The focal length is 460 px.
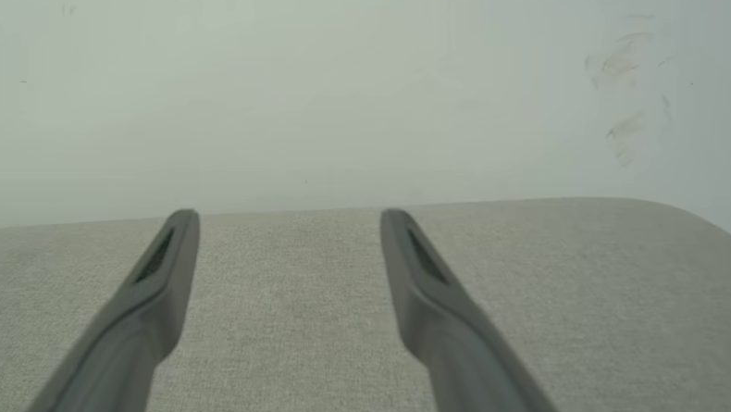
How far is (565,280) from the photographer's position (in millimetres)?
377

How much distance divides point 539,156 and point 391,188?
213 mm

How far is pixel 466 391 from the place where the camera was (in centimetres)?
7.0

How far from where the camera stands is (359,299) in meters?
0.345

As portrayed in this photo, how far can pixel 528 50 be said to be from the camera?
63.2 centimetres

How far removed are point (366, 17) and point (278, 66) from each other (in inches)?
5.33

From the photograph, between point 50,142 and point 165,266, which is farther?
point 50,142

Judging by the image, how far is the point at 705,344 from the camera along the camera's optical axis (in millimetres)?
317

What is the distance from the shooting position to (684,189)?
729 mm

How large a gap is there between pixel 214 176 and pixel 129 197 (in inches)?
6.07

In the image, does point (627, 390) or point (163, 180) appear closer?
point (627, 390)

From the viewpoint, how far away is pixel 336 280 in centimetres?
36.7

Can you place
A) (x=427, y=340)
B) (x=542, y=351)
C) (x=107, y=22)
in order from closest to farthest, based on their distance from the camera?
1. (x=427, y=340)
2. (x=542, y=351)
3. (x=107, y=22)

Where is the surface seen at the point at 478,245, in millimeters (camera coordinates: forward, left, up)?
(424, -98, -35)

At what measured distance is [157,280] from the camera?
0.262 feet

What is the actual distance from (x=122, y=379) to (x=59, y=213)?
0.791m

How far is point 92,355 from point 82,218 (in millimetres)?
768

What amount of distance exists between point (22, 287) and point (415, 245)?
418mm

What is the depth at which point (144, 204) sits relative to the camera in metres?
0.692

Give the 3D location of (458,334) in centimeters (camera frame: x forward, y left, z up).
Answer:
(7.6, -1.5, -2.1)

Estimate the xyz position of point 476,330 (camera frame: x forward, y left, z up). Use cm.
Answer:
(7.6, -1.7, -2.0)

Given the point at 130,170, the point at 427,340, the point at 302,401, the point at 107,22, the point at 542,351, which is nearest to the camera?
the point at 427,340

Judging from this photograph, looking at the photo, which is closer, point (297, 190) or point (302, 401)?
point (302, 401)
